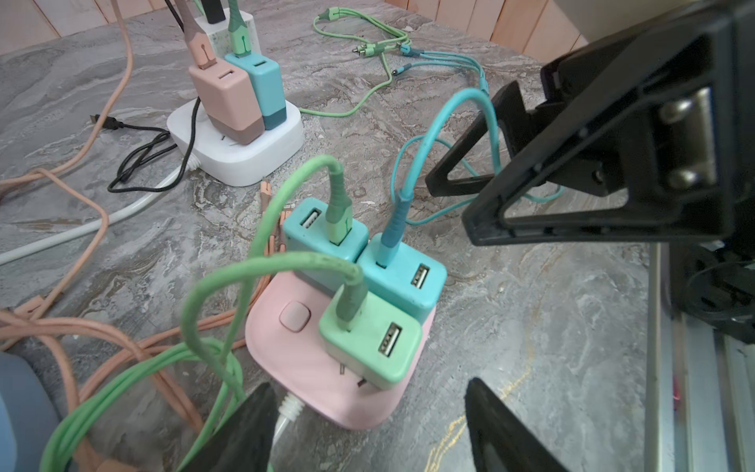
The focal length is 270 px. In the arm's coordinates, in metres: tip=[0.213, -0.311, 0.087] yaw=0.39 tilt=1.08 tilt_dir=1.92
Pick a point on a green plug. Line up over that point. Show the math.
Green plug: at (368, 347)
Where the gripper would land: (362, 409)
Gap right in the image ≈ 0.000 m
Gap up in the image ≈ 0.016 m
Image right, in the arm's axes = (cos(yaw), sin(yaw)) = (cos(0.39), sin(0.39)) = (0.925, 0.380)
Image up, in the arm's axes = (-sin(yaw), cos(yaw)) = (-0.380, 0.925)
Move = gap right * image right + gap up * image up = 0.000 * (0.925, 0.380) + 0.016 * (-0.380, 0.925) = (-0.006, 0.015) m
Goal = tip + move = (0.213, -0.311) + (-0.006, 0.015) = (0.207, -0.296) m
Length of the move = sqrt((-0.006)^2 + 0.015^2) = 0.016 m
Lined up before the move (within 0.02 m)? 0.016 < 0.02, so yes
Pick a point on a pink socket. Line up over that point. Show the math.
Pink socket: at (294, 355)
Where the gripper would land: (362, 409)
Gap right in the image ≈ -0.038 m
Gap up in the image ≈ 0.024 m
Image right, in the arm's axes = (cos(yaw), sin(yaw)) = (cos(0.39), sin(0.39)) = (0.925, 0.380)
Image up, in the arm's axes = (-sin(yaw), cos(yaw)) = (-0.380, 0.925)
Move = gap right * image right + gap up * image up = -0.038 * (0.925, 0.380) + 0.024 * (-0.380, 0.925) = (-0.044, 0.008) m
Goal = tip + move = (0.213, -0.311) + (-0.044, 0.008) = (0.169, -0.303) m
Length of the move = sqrt((-0.044)^2 + 0.008^2) = 0.045 m
Lined up before the move (within 0.02 m)? 0.045 >= 0.02, so no
